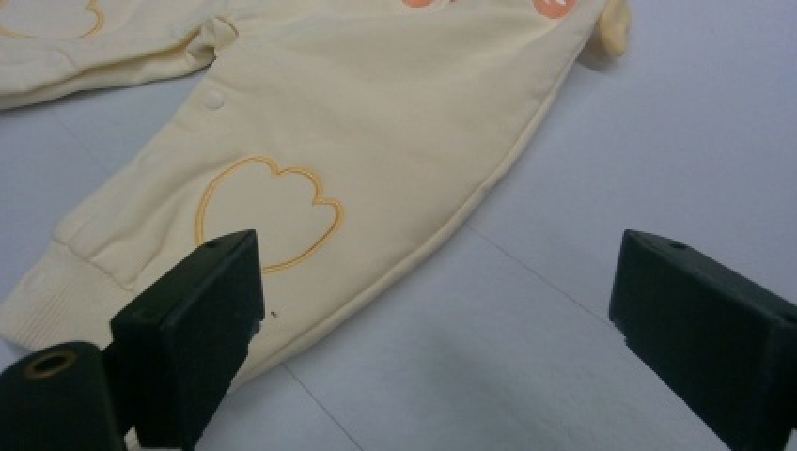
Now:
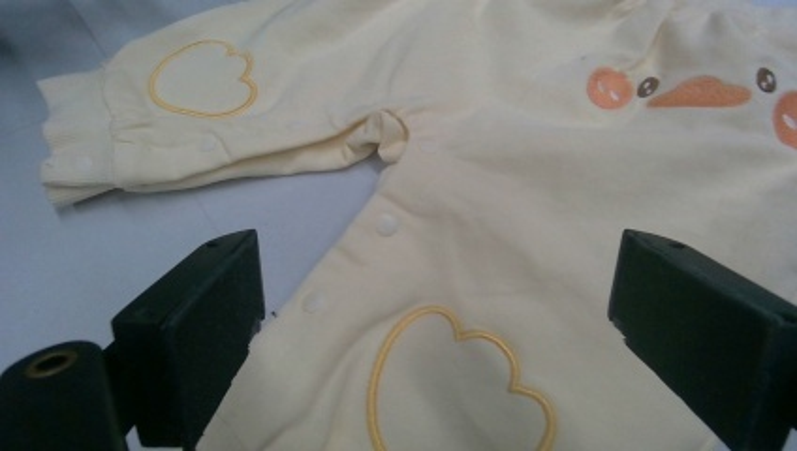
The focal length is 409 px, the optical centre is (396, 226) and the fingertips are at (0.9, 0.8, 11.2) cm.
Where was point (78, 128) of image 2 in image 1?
out of view
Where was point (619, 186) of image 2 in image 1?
[412, 56]
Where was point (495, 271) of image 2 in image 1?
[307, 125]
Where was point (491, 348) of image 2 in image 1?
[301, 178]
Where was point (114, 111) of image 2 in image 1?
out of view
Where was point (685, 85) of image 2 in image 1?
out of view
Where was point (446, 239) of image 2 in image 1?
[265, 106]
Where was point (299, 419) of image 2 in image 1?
[129, 234]
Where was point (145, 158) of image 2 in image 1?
out of view
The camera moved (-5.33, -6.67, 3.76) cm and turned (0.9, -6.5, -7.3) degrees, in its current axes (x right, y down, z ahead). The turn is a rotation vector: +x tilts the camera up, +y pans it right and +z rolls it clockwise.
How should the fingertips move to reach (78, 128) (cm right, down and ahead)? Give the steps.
Match in image 1: out of view, so can't triangulate
Estimated depth ≈ 20.0 cm
Right of the camera ≈ -15.8 cm
Down from the camera ≈ -4.8 cm
From the fingertips = (right, down, depth) − fingertips = (-15.8, -4.8, 20.0) − (0.9, 0.8, 11.2) = (-16.7, -5.6, 8.8) cm
Between the fingers? no
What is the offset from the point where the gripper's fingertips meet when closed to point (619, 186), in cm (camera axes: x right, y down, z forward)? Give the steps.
Match in image 1: (412, 56)
Lens distortion: small
Without the rotation = (412, 56) rotated by (-0.9, 6.5, 7.3) degrees = (480, 68)
Disparity in x = 480 − 619 = -139 px
Pixels from centre = 480 − 396 = 84 px
Depth = (focal length × move right − pixels from centre × move ahead) ÷ disparity = (409 × (-5.33) − 84 × 3.76) ÷ (-139) = (-2179.97 − 315.84) ÷ (-139) = -2495.81 ÷ (-139) = 18.0 cm
Right of the camera = (x − centre x) × depth ÷ focal length = (619 − 396) × 18.0 ÷ 409 = 9.8 cm
Down from the camera = (y − centre y) × depth ÷ focal length = (186 − 226) × 18.0 ÷ 409 = -1.8 cm
From the fingertips = (right, down, depth) − fingertips = (9.8, -1.8, 18.0) − (0.9, 0.8, 11.2) = (8.9, -2.6, 6.8) cm
Between the fingers? no
